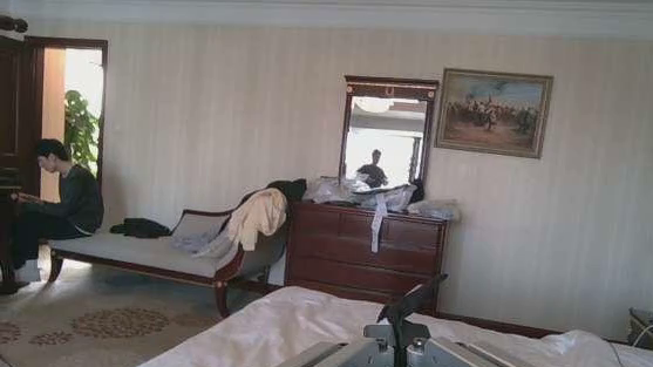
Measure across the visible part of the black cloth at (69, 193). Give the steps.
Physical span ~ 42.7 cm
Edge pixels: (61, 218), (79, 167)
Apparent span = sqrt((79 - 61)**2 + (218 - 167)**2) = 54 px
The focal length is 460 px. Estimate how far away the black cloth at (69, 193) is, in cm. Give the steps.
Distance = focal length * physical span / apparent span = 460 * 42.7 / 54 = 363.7 cm
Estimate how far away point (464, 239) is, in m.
3.67
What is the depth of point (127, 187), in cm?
437.0
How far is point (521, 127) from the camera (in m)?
3.49
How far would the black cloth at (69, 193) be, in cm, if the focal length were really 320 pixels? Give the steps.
Distance = focal length * physical span / apparent span = 320 * 42.7 / 54 = 253.0 cm
